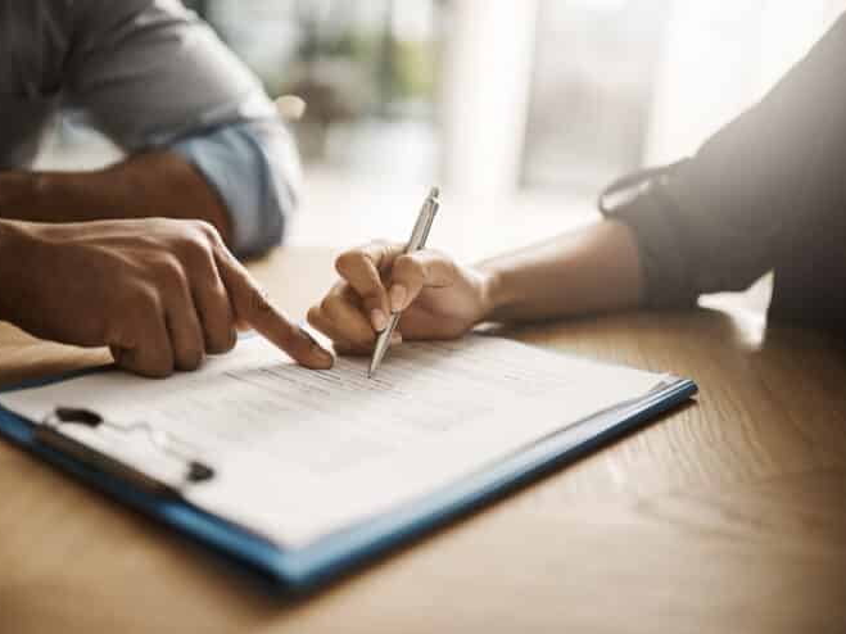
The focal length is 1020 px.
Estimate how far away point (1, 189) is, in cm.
90.7
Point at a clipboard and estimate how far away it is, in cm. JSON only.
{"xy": [354, 537], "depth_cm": 43.2}
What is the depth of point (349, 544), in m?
0.427
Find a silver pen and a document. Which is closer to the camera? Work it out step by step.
Silver pen: at (410, 248), depth ≈ 69.5 cm
Document: at (334, 422), depth ≈ 53.0 cm
Depths: 53.0 < 69.5
Closer: document
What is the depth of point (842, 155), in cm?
82.8
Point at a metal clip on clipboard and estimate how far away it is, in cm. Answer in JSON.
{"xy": [112, 463], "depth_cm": 47.2}
